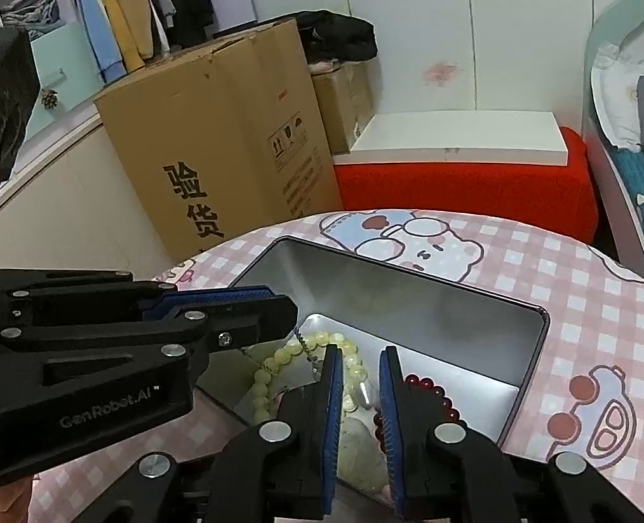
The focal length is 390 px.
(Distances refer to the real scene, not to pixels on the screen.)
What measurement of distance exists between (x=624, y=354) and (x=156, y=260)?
1.145 meters

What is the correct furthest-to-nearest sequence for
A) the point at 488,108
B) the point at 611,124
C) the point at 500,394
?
1. the point at 488,108
2. the point at 611,124
3. the point at 500,394

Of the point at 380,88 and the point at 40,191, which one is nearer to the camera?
the point at 40,191

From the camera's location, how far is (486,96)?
114.3cm

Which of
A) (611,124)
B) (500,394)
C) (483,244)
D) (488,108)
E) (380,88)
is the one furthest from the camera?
(380,88)

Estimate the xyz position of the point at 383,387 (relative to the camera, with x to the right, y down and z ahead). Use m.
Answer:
(0.016, 0.034, 0.102)

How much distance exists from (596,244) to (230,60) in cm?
113.8

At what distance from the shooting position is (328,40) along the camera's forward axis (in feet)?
3.114

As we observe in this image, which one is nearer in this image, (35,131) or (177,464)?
(177,464)

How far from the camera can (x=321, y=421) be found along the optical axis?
85mm

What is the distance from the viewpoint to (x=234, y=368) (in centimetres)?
21.0

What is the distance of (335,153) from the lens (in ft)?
3.744

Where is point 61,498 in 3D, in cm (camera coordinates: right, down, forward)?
(-17.7, 15.5, 18.3)

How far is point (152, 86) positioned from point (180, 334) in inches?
30.46

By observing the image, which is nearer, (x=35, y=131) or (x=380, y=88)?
(x=35, y=131)

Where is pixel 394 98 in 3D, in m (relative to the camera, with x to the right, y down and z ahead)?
(0.246, -0.570, 1.273)

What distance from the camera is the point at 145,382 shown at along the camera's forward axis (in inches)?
3.34

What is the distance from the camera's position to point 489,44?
102.1 cm

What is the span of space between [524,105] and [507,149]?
1.045ft

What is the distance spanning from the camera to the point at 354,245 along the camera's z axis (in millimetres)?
294

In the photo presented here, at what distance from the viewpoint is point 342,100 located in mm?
1048

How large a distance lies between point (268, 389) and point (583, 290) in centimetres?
20.4

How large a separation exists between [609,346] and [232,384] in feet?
0.705
